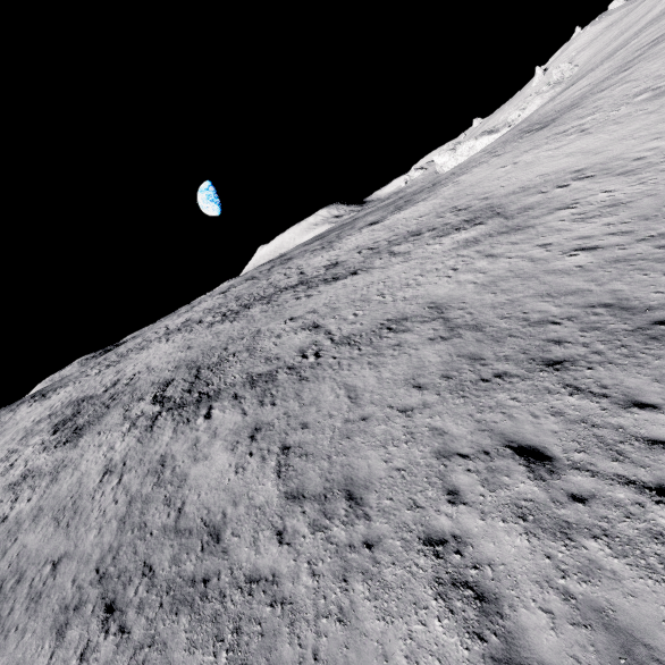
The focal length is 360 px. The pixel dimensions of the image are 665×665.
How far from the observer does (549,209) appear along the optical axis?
19.0 m

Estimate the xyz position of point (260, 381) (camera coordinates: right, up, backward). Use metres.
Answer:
(-3.46, -2.38, -17.32)

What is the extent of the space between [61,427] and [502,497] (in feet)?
106

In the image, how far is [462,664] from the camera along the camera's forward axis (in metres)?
5.36

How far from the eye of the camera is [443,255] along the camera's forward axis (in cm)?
2088

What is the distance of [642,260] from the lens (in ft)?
39.3

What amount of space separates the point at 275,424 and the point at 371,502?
18.7 feet

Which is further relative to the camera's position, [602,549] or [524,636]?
[602,549]

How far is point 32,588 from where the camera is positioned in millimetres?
10982

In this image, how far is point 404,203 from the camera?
157 feet

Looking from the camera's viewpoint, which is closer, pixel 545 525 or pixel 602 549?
pixel 602 549

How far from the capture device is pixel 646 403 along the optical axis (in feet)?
25.5

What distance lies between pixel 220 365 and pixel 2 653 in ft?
48.0

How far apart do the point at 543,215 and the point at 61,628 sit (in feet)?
79.8

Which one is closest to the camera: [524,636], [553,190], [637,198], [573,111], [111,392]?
[524,636]

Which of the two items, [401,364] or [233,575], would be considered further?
[401,364]

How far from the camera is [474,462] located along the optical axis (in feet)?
27.2

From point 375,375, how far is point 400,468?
183 inches

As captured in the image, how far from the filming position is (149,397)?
23319 millimetres

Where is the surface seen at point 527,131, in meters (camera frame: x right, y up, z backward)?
(21.28, 22.01, -40.19)

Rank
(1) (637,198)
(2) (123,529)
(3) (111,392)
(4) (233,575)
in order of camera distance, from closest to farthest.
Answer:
(4) (233,575), (2) (123,529), (1) (637,198), (3) (111,392)

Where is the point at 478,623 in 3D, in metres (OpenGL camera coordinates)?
(2.31, -4.61, -5.70)

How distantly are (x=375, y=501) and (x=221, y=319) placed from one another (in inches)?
1242
